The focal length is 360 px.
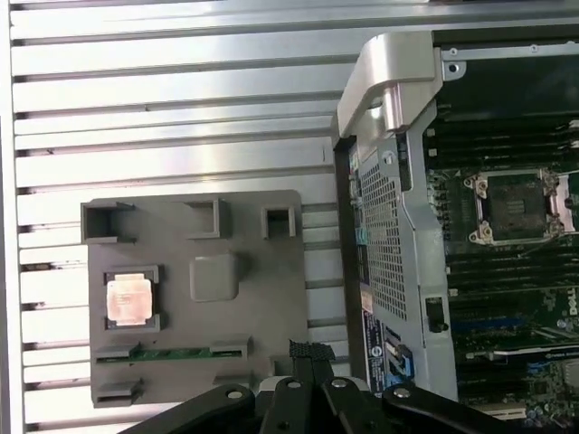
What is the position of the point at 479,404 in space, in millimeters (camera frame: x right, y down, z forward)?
(189, 179, 348)

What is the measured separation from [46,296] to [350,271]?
12.18 inches

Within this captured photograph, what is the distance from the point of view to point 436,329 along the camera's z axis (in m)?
0.20

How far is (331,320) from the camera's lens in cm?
36.9

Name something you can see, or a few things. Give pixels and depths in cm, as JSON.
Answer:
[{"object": "cpu", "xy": [129, 299], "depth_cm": 34.3}, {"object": "bare socket", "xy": [512, 207], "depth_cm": 36.1}]

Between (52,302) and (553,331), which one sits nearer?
(553,331)

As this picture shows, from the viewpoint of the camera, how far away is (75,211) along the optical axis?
1.206 ft

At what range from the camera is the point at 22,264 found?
364 millimetres

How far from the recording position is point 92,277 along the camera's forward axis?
357mm

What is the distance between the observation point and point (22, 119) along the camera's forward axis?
1.218ft

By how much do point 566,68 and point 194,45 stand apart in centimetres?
33.4

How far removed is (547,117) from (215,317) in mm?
398

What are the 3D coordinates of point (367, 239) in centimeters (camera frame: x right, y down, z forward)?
(7.0, 1.5, 31.5)

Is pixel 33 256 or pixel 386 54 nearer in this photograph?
pixel 386 54

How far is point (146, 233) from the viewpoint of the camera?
1.186 feet

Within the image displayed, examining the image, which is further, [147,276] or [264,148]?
[264,148]

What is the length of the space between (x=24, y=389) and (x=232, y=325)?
0.22 m

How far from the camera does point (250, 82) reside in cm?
38.0
